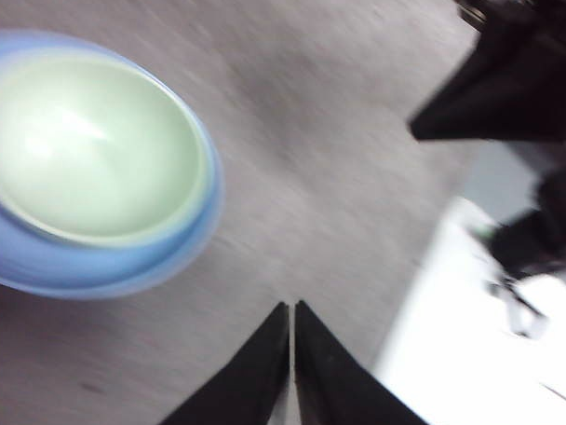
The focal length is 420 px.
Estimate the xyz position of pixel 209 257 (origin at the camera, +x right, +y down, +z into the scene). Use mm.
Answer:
(-58, 36, 337)

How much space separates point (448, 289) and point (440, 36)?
0.491m

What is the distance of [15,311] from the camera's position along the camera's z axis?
0.260 metres

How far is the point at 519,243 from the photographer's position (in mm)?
461

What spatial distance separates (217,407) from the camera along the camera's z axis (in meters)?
0.073

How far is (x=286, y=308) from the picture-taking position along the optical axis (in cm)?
12.5

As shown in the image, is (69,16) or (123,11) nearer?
(69,16)

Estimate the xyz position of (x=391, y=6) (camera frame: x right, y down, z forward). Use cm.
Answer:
(17.9, -34.0, 69.6)

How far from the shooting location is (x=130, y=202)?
0.277 metres

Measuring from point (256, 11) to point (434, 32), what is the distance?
37.4 cm

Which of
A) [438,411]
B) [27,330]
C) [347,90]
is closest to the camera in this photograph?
[27,330]

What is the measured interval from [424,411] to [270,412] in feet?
1.083

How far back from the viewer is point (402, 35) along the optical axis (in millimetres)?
666

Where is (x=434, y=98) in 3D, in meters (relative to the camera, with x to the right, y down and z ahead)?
(0.091, -0.069, 0.253)

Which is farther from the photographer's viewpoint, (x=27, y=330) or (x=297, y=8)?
(x=297, y=8)

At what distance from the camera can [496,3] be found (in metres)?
0.247

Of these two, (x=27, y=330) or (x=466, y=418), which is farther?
(x=466, y=418)

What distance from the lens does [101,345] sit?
0.273 m

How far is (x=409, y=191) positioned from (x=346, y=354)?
431 mm

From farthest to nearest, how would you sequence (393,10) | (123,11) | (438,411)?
1. (393,10)
2. (123,11)
3. (438,411)

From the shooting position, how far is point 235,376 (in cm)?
8.3

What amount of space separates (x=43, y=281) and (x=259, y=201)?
0.191 metres

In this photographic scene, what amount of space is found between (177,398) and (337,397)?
0.780 ft
